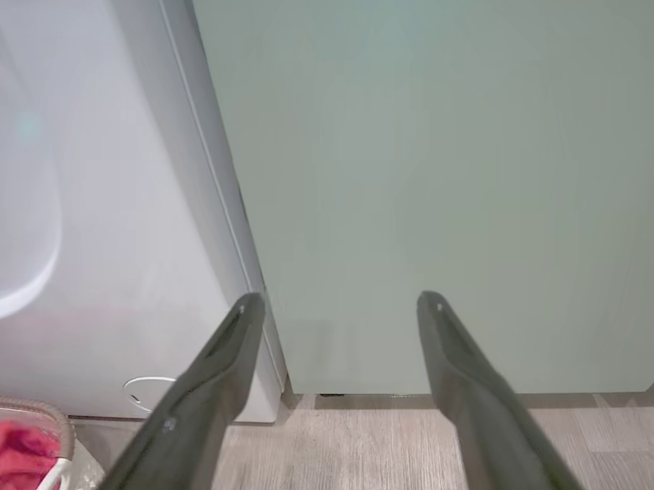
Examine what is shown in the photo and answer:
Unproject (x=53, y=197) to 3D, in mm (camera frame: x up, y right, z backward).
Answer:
(34, -197, -283)

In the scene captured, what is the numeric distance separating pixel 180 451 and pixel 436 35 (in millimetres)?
222

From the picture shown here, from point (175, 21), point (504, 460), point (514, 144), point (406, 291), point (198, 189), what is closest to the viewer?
point (504, 460)

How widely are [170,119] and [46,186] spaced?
124 millimetres

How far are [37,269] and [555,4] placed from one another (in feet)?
1.390

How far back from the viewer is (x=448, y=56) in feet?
0.702

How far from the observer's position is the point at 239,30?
212 mm

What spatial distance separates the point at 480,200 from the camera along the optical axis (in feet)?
0.893

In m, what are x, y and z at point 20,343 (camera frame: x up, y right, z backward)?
(-0.104, -0.324, -0.401)

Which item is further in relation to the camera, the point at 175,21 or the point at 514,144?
the point at 514,144

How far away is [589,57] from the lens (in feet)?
0.689

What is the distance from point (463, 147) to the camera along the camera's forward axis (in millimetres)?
247

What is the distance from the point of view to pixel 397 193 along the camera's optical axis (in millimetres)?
272

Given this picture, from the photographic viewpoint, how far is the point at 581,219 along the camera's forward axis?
0.278 metres

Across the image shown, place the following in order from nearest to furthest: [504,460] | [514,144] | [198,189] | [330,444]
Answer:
[504,460], [514,144], [198,189], [330,444]

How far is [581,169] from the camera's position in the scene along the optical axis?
25.3cm

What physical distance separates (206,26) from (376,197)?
0.143m

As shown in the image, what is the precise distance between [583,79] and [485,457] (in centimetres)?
23.5

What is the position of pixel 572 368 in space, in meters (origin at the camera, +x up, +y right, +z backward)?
(-0.137, 0.272, -0.405)

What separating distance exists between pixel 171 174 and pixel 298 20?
12.1 cm

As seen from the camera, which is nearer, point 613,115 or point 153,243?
point 613,115

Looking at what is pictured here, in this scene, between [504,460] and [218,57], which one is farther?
[218,57]

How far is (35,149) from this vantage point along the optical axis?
0.885 ft
